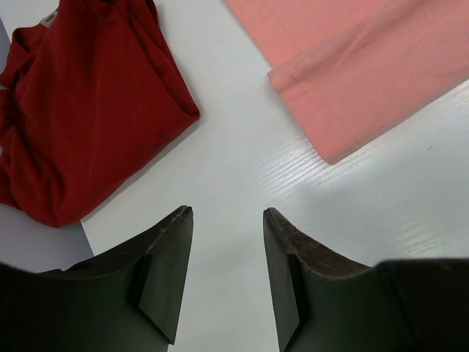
end effector lateral offset to the pink cloth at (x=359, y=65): 4 inches to the right
fingers to the pink cloth forward along the gripper's pointing direction: 4 inches
